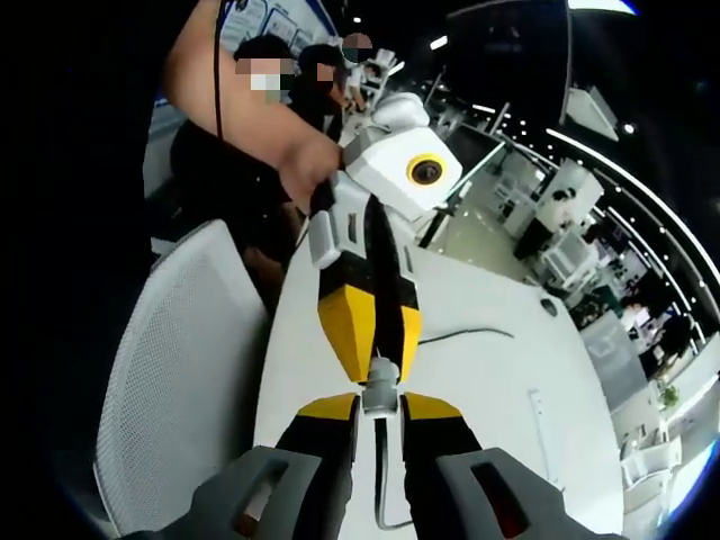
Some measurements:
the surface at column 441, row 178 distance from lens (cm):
15.0
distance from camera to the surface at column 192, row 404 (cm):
20.5
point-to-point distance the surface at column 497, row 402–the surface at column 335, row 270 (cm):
46.9
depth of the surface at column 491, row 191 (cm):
425.9
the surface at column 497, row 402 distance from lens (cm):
39.7
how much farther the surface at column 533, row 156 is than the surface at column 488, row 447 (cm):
359.6
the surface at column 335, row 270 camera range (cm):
12.6
